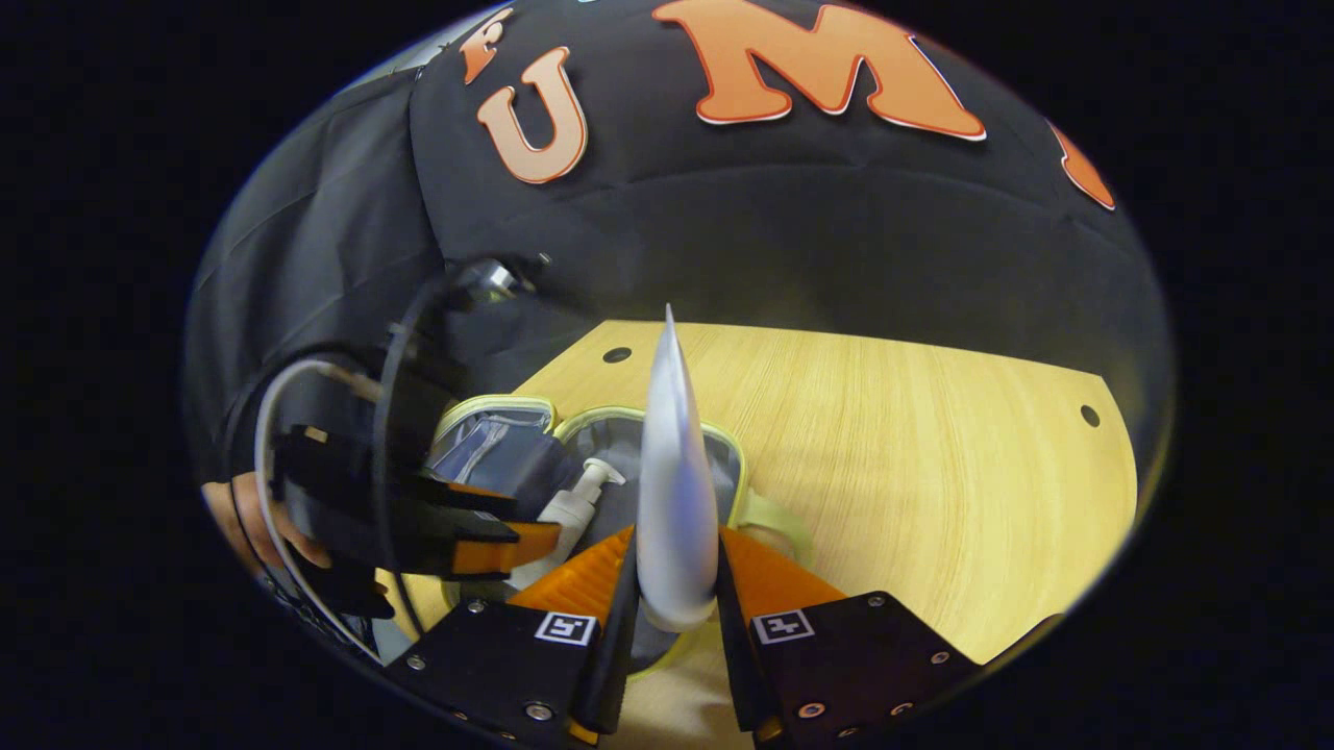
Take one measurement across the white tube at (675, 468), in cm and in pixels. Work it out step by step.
Real size: about 2.3 cm
Edges: (641, 468), (709, 468)
Size in pixels = 709 - 641 = 68 px
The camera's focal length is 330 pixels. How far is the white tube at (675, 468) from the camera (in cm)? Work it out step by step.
Depth = focal length * real size / size in pixels = 330 * 2.3 / 68 = 11.2 cm
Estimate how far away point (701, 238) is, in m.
0.450
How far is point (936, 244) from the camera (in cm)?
28.6
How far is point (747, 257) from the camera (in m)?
0.447
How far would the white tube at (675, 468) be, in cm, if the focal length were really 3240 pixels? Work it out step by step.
Depth = focal length * real size / size in pixels = 3240 * 2.3 / 68 = 109.6 cm
